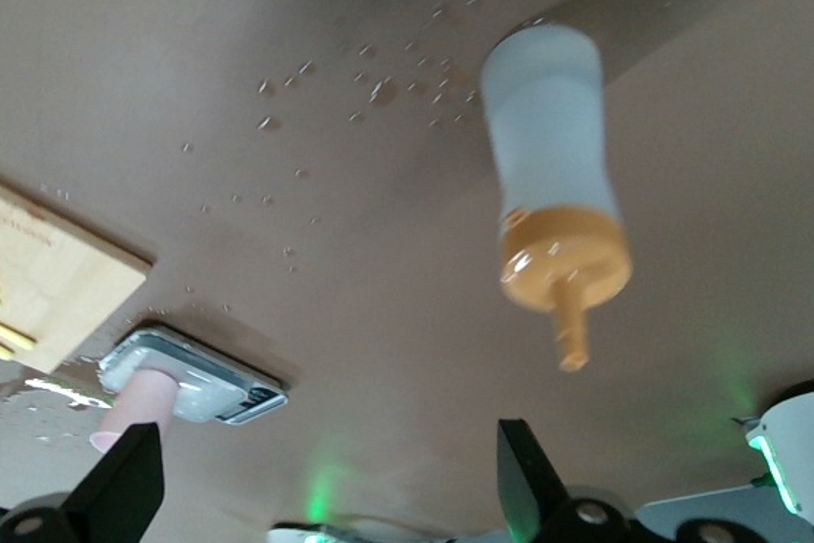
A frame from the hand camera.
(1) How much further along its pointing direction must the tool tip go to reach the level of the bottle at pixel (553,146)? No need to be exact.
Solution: approx. 0.12 m
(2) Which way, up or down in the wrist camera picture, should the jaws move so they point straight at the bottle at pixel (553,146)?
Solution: up
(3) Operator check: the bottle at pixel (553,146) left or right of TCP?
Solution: right
